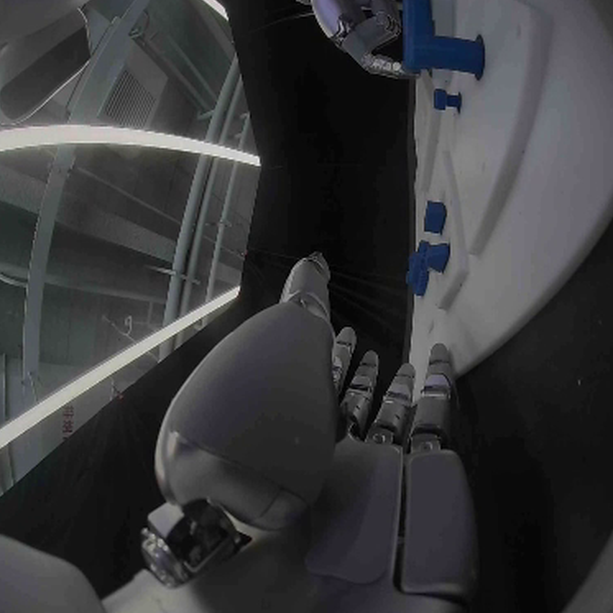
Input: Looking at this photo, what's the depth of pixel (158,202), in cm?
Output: 189.2cm
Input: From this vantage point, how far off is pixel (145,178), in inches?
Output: 67.2in
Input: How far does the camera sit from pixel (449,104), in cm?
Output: 10.4cm
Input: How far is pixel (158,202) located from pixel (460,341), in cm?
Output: 256.5cm
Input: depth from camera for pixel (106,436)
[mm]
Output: 592mm
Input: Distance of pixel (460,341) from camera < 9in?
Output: yes
